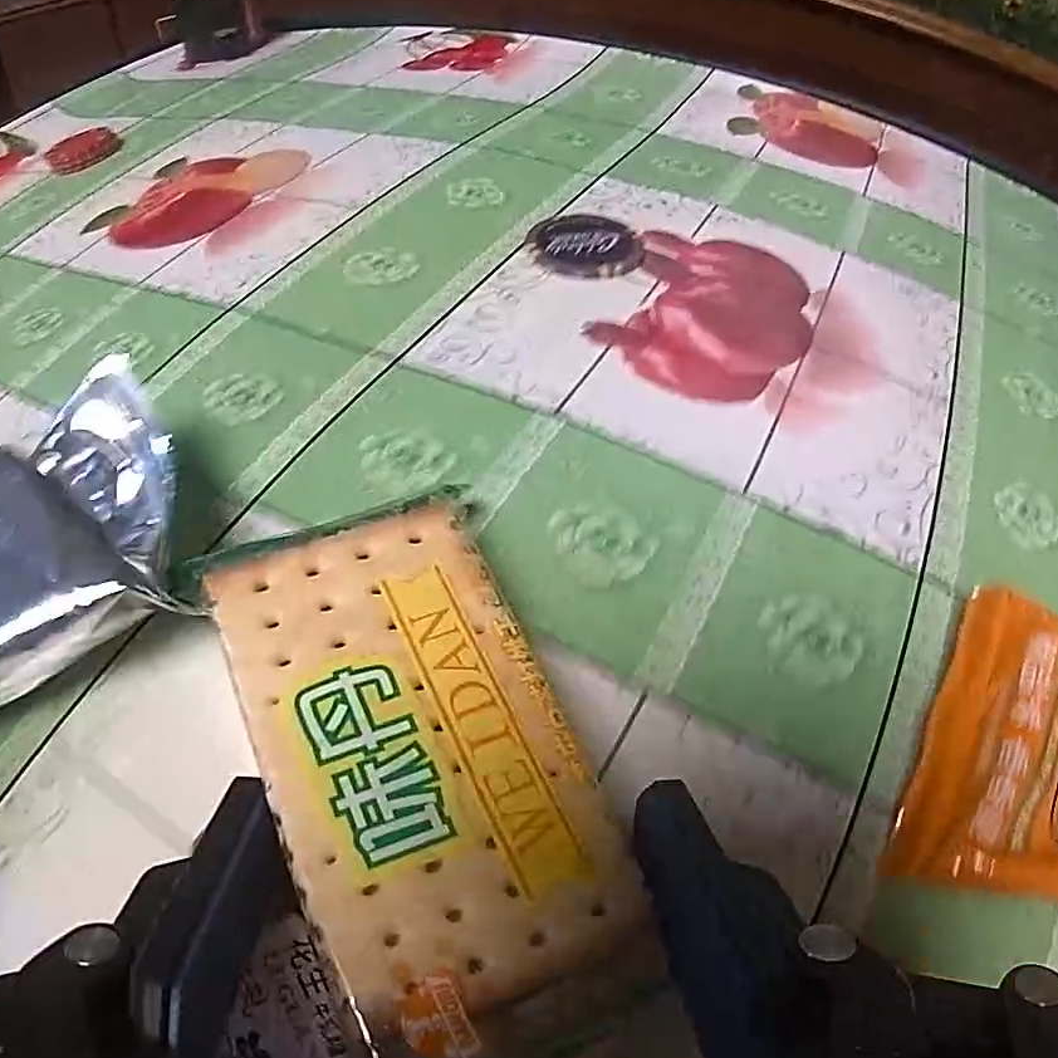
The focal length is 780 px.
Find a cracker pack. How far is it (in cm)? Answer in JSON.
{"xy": [471, 890], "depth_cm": 10.2}
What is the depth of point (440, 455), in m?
0.18
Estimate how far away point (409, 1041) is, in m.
0.09
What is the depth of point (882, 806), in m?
0.12
